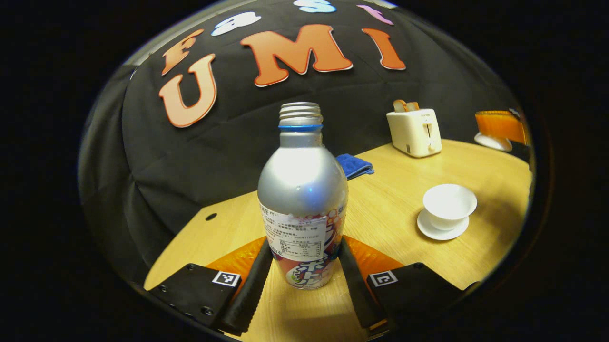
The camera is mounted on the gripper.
Q: Is the spot at column 200, row 203 set back farther from the camera than the spot at column 258, row 89? Answer yes or no.
A: yes
Q: Estimate the camera's range to the spot at column 331, row 265. (Unit: mm) Digits only.
A: 113
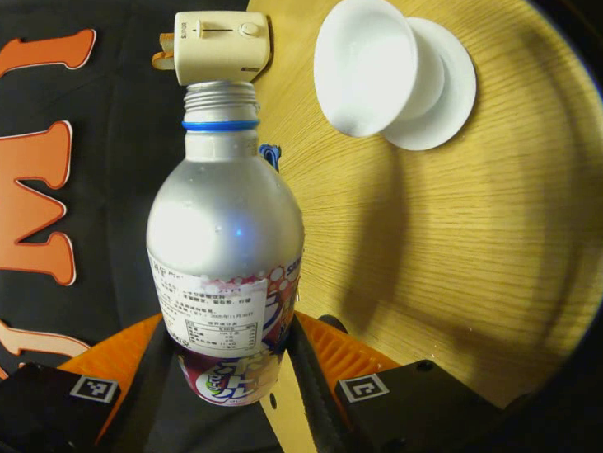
Q: Is the spot at column 214, row 266 set back farther from the camera than the pale wooden desk at column 442, row 235? Answer yes or no.
A: no
Q: Estimate the camera's range to the spot at column 346, row 248. (Unit: mm) Digits only.
A: 246
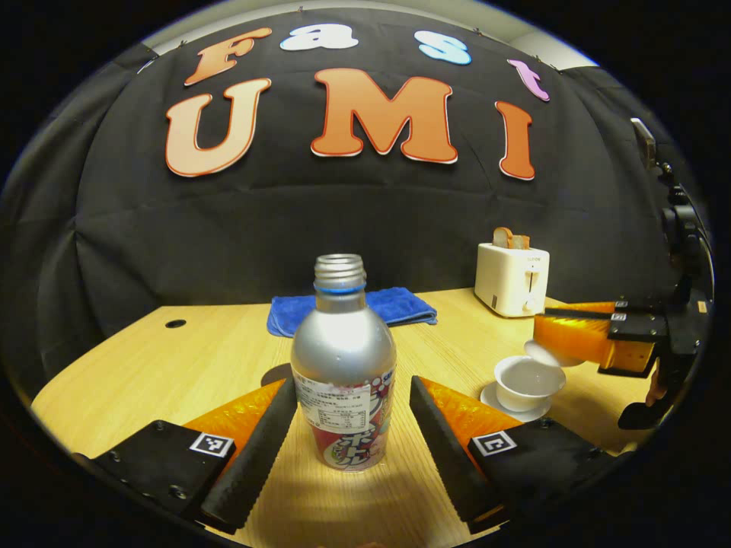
Q: Is the desk at column 183, row 365 set back farther from the camera than the teacup at column 528, row 380? Answer yes or no.
A: yes
Q: Estimate the camera's range to the spot at column 387, row 137. (Unit: mm) Digits only.
A: 476
